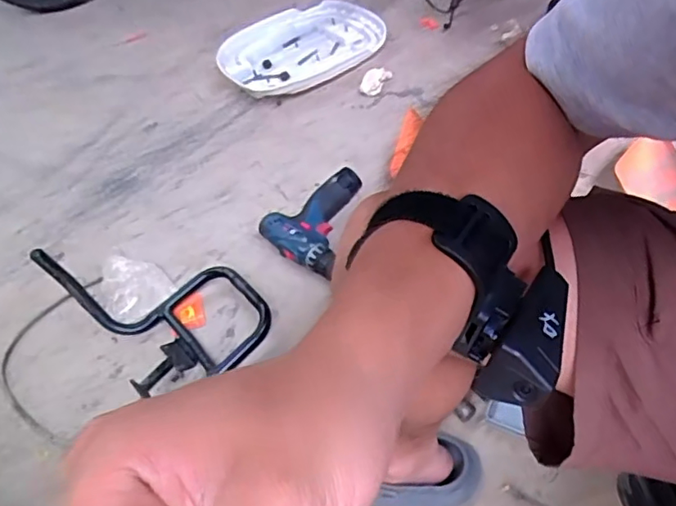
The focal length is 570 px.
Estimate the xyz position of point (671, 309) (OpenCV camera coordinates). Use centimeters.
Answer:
(18.8, 3.1, 29.7)

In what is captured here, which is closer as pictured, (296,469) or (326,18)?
(296,469)

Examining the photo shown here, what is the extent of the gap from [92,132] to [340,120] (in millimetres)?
506

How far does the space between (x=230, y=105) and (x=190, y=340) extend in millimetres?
567

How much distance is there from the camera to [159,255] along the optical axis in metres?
0.979

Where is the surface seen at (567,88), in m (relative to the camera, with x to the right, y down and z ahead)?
(0.112, -0.080, 0.271)

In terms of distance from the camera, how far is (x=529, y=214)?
0.265m

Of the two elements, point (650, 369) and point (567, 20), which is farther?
point (650, 369)

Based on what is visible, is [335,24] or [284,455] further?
[335,24]

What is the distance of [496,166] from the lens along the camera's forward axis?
246 millimetres

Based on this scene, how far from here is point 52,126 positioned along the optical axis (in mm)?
1277

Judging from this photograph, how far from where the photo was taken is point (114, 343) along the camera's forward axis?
0.886 m

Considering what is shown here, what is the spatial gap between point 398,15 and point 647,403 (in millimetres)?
1209

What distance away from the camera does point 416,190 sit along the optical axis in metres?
0.244

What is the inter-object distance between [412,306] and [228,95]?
113.6 cm

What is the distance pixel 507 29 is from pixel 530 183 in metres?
1.094

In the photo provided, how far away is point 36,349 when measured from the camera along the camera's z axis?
911 mm

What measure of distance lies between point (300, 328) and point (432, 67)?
0.647 metres

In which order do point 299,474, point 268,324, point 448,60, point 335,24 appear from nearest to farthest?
1. point 299,474
2. point 268,324
3. point 448,60
4. point 335,24

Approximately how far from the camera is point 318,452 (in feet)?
0.466

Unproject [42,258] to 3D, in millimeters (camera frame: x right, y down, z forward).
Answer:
(-386, 11, 821)

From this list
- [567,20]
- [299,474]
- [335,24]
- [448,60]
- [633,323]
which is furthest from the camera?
[335,24]

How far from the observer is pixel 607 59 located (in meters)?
0.250
